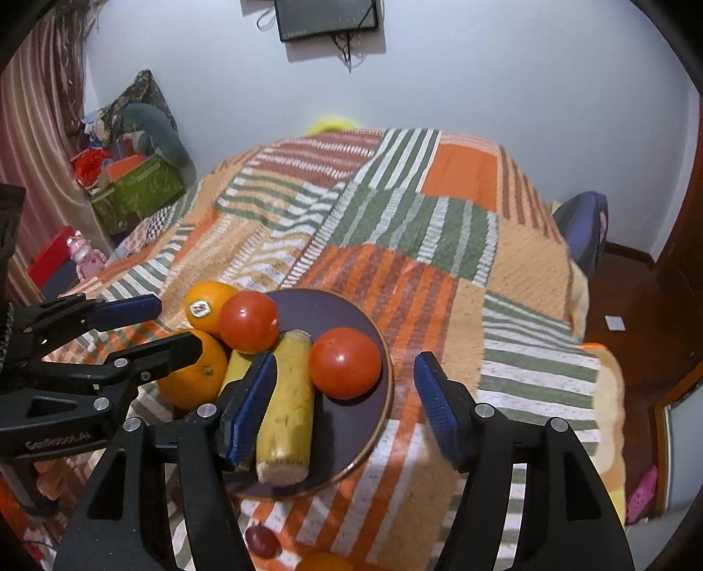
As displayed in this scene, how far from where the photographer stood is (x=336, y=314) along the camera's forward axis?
231 mm

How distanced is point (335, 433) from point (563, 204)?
138.3cm

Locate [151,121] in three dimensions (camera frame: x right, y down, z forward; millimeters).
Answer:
(-1020, -903, 953)

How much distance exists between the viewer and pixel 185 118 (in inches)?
42.25

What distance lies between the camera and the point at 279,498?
13.5cm

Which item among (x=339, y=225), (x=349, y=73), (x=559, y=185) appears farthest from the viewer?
(x=559, y=185)

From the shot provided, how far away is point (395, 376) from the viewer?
7.95 inches

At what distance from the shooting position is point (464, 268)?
11.15 inches

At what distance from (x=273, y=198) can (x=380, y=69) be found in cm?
89.9

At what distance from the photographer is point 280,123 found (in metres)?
1.07

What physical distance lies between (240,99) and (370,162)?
1.06 meters

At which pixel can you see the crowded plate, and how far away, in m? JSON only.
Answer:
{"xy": [347, 428], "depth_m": 0.166}

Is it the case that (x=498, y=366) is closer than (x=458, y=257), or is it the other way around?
(x=498, y=366)

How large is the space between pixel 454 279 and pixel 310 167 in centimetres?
29.6

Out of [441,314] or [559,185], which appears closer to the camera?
[441,314]

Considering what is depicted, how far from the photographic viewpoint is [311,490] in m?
0.14

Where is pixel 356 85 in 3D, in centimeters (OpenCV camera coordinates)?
(5.5, -85.1, 88.4)

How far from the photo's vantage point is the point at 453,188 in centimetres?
34.9
